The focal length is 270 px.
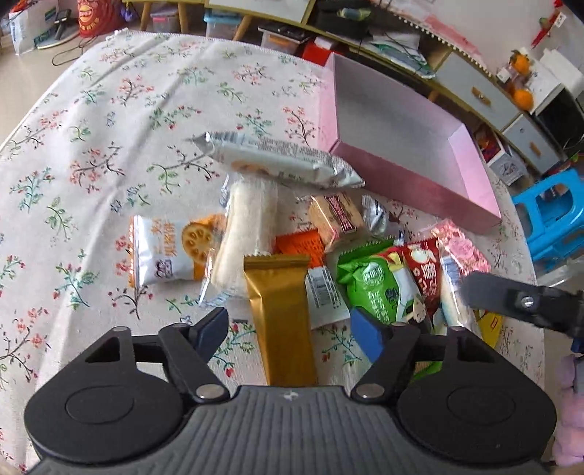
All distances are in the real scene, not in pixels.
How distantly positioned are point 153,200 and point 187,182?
0.031m

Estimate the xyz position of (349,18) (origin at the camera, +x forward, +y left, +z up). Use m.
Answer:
(0.659, -0.204, 0.783)

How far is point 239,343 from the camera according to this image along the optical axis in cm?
16.8

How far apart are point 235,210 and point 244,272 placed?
0.049 meters

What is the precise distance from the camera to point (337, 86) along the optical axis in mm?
326

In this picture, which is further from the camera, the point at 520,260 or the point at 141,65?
the point at 520,260

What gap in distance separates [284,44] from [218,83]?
0.823 meters

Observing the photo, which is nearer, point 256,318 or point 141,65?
point 256,318

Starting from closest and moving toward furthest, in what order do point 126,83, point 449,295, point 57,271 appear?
point 57,271, point 449,295, point 126,83

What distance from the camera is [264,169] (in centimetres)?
20.4

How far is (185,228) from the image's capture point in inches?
6.85

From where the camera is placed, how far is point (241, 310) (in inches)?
6.98

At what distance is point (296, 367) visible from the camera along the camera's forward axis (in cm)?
15.6

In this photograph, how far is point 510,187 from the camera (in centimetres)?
111.6

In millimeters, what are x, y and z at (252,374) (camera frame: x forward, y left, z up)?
(162, 24, -81)

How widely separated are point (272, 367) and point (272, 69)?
0.344 meters

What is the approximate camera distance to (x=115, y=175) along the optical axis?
0.185 metres

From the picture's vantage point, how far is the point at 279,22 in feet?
2.493

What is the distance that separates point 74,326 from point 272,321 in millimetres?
136

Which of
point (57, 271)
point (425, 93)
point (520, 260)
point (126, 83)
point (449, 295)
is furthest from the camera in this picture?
point (425, 93)

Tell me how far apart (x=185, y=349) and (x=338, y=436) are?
0.183 ft

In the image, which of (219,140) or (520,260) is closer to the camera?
(219,140)

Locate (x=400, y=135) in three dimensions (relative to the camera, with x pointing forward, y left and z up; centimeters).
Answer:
(33.1, -15.4, 15.7)
